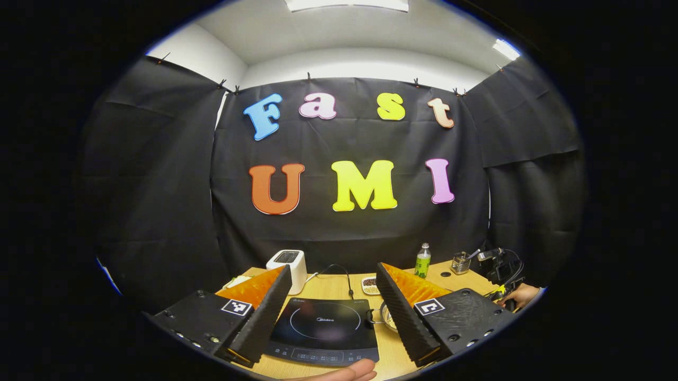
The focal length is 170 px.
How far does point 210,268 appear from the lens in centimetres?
64.2

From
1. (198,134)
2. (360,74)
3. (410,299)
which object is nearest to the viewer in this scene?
(410,299)

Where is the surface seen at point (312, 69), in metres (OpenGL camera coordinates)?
(-0.197, 1.148, -1.014)

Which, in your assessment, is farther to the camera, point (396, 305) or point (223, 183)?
point (223, 183)

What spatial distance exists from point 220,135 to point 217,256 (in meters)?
0.846

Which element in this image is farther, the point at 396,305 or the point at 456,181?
the point at 456,181

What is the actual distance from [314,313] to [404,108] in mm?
1254

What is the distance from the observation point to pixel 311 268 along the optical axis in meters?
0.823

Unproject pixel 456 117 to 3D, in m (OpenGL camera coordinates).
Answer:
(0.818, 0.590, -0.829)

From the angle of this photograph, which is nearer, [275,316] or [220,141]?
[275,316]

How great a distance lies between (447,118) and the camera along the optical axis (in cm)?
84.1

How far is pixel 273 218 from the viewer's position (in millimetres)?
847

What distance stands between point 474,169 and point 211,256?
5.314 feet

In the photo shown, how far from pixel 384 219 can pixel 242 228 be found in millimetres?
778

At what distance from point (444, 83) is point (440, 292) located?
163.5 centimetres

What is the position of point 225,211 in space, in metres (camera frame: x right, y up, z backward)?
(-0.638, -0.122, -0.812)

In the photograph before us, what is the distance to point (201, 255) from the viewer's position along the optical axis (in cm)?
61.8

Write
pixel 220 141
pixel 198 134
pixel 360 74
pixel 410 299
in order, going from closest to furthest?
pixel 410 299 → pixel 198 134 → pixel 220 141 → pixel 360 74

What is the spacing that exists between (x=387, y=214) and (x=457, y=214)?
42.3cm

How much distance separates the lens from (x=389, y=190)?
870 mm

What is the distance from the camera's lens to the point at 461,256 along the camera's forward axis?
58.4 centimetres

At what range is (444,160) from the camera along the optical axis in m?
0.819

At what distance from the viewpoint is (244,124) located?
88.9cm
